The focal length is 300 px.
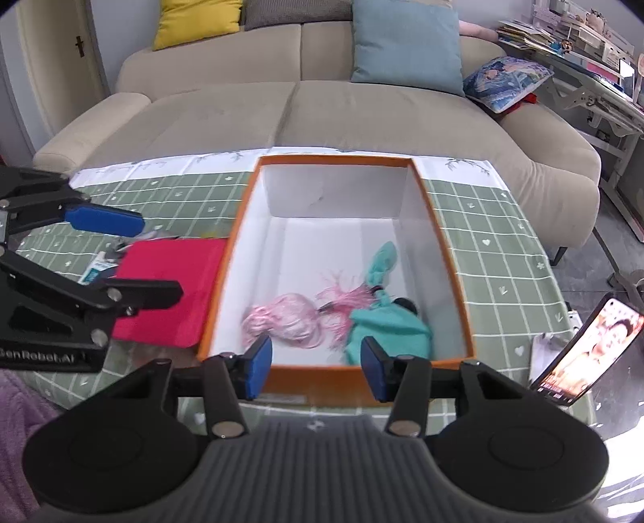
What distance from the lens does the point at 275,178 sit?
40.4 cm

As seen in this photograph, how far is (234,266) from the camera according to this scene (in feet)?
0.926

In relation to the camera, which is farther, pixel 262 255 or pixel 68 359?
pixel 262 255

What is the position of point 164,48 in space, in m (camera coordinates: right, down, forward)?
(-0.717, -1.038, 0.975)

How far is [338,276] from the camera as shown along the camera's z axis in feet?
1.282

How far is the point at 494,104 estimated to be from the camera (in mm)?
783

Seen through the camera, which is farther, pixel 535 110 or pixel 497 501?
pixel 535 110

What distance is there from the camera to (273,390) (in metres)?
0.236

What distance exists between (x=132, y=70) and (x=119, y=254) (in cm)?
128.2

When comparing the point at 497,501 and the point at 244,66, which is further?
the point at 244,66

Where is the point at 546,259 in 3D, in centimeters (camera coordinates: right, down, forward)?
(38.1, -2.0, 39.8)

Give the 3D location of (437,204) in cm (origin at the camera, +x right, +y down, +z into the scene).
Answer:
(20.7, -11.7, 48.9)

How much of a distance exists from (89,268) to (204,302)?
0.330m

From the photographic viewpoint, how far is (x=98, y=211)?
0.146 m

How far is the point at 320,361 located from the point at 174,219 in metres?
0.359

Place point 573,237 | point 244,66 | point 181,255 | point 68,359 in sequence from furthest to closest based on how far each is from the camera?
point 244,66, point 573,237, point 181,255, point 68,359

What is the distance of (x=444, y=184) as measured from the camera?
0.529m

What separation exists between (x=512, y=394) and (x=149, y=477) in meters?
0.087

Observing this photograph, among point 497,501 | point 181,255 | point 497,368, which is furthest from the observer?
point 497,368

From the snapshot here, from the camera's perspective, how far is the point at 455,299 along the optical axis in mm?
240

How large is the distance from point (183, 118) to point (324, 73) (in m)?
0.597

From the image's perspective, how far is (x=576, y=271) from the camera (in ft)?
2.841

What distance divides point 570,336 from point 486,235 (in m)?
0.215
